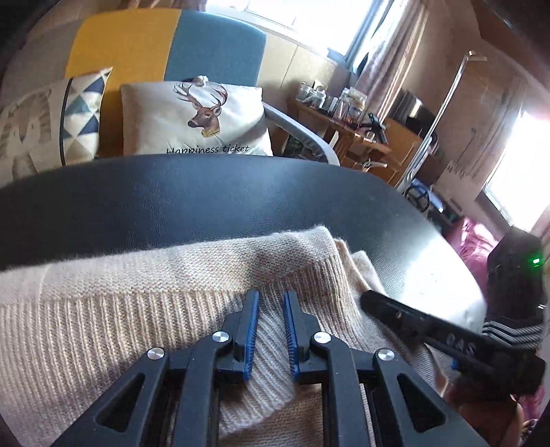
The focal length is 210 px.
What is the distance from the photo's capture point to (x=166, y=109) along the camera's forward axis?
449mm

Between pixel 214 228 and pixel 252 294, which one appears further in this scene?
pixel 214 228

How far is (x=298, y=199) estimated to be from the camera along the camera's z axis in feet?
0.92

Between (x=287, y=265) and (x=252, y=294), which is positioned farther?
(x=287, y=265)

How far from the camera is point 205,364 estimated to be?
63 mm

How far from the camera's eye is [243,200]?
0.771 feet

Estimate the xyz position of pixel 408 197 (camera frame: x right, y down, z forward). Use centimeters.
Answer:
(98.7, -30.5, 126.4)

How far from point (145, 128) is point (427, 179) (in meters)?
2.86

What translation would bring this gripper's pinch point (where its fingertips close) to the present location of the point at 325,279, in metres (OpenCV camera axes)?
(0.036, -0.009, 0.004)

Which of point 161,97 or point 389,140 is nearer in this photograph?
point 161,97

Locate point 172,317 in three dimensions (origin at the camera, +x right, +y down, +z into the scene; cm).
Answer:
(-4.9, 3.9, 9.2)

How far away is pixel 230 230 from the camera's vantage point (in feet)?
0.64

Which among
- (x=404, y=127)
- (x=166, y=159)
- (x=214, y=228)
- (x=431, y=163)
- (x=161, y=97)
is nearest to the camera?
(x=214, y=228)

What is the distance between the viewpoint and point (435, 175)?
199.5cm

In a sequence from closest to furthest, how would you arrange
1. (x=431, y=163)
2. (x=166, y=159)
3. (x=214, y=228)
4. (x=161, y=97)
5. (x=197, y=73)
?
(x=214, y=228)
(x=166, y=159)
(x=161, y=97)
(x=197, y=73)
(x=431, y=163)

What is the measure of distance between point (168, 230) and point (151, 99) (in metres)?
0.52

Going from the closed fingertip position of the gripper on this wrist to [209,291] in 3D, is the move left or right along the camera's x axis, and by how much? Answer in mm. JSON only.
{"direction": "left", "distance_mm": 33}

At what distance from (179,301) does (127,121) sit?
0.61 metres

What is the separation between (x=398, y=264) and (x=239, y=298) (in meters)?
0.25

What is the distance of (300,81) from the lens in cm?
101.8

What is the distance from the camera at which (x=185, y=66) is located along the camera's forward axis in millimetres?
498

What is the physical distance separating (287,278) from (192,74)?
77.6 cm

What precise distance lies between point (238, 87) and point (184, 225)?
2.238 feet

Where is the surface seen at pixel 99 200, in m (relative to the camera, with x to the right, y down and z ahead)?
(-0.175, -0.040, 0.159)

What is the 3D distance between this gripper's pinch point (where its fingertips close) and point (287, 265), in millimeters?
21

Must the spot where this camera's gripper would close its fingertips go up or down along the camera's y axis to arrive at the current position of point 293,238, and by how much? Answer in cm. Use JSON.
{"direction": "up", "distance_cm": 3.6}

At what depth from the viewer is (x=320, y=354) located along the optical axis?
7.4 centimetres
